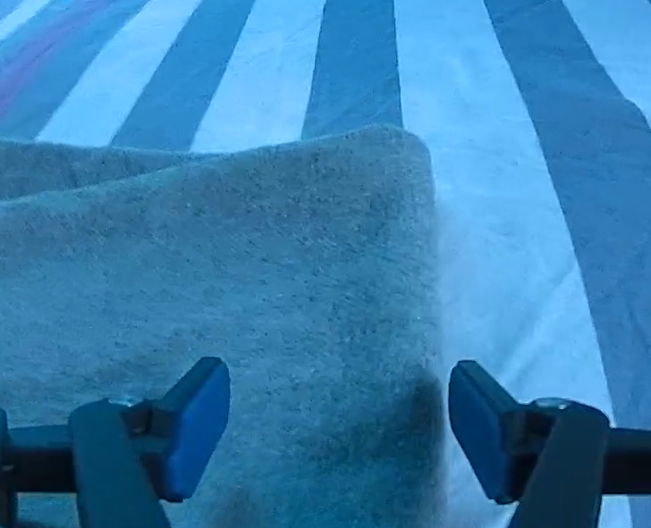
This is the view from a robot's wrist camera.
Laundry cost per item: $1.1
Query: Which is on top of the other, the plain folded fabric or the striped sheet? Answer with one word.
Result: Fabric
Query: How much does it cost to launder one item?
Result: It costs $1.1 to launder one item.
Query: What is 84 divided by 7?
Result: It is 12
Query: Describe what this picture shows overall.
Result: A folded piece of plain, greyish fabric lies on a striped sheet with light and darker bands. Two dark gripper fingers reach in from the lower left and lower right. The whole picture has a strong blue tint.
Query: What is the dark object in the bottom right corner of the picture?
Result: A gripper finger
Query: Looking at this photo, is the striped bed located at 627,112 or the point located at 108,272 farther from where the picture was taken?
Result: striped bed
